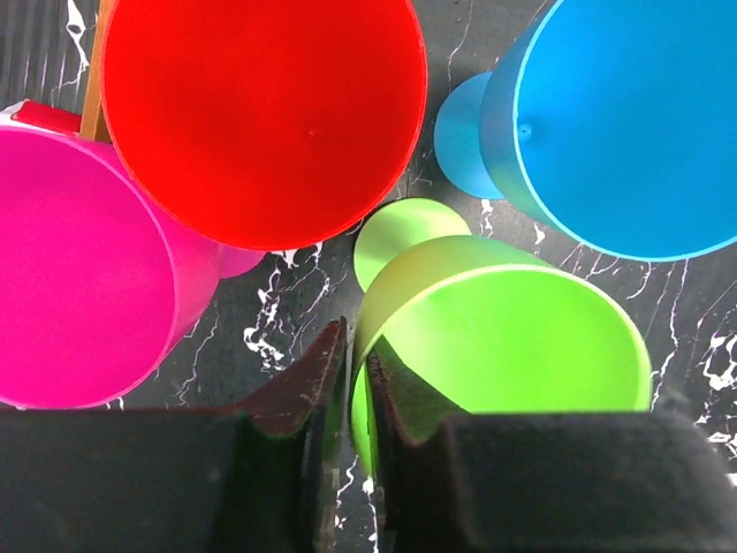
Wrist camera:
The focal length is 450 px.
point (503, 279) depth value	17.8cm.
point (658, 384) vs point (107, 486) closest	Point (107, 486).
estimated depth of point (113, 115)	11.6cm.
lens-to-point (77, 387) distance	14.1cm.
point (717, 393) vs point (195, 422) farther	Point (717, 393).
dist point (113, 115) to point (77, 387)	8.5cm.
